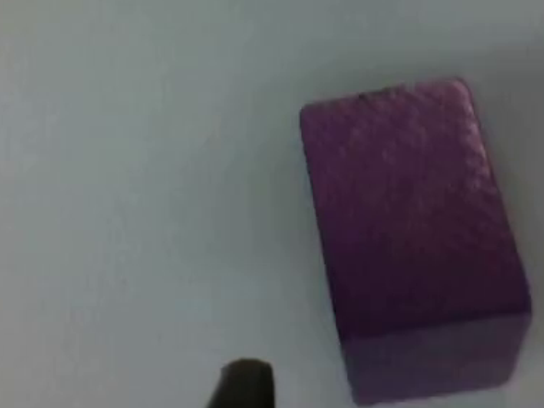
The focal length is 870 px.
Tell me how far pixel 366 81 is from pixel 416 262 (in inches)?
1.39

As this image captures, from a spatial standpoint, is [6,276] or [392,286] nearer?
[392,286]

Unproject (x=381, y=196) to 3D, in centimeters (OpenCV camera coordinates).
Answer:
(1.8, -0.1, 14.1)

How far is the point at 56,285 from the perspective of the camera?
163mm

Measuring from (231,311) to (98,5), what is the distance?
0.061 meters

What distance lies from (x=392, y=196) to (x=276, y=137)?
0.026 meters

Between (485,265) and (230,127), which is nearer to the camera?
(485,265)

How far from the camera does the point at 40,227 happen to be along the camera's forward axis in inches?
6.29

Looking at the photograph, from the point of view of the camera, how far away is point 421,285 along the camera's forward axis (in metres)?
0.133

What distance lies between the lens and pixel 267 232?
0.527ft

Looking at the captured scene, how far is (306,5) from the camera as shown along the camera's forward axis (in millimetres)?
149

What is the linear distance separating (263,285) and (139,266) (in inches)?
0.91

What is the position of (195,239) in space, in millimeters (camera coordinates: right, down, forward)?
(-14, 6, 161)

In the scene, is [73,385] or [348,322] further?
[73,385]

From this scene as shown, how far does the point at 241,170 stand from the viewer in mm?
157

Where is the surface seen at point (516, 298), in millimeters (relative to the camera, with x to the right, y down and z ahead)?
(36, 14, 129)

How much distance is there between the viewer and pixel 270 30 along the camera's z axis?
15.0cm

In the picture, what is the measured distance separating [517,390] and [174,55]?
0.298 ft

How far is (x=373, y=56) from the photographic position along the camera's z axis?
0.496ft

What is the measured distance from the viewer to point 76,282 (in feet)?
0.535

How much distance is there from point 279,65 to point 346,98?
0.013 m
